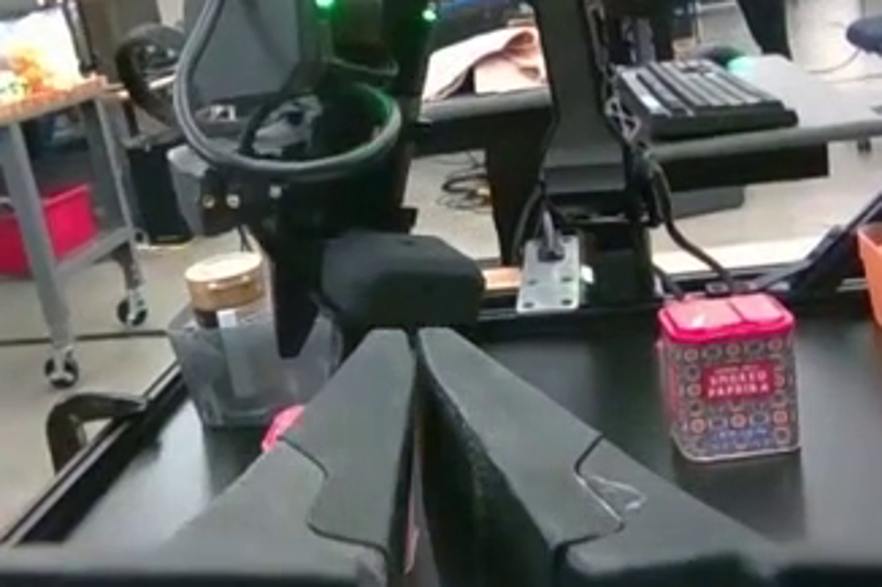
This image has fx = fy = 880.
The remaining forward travel before the fingers are even with the small red tin at (723, 350) is 33.2 centimetres.
Relative to the end effector, the small red tin at (723, 350) falls on the right.
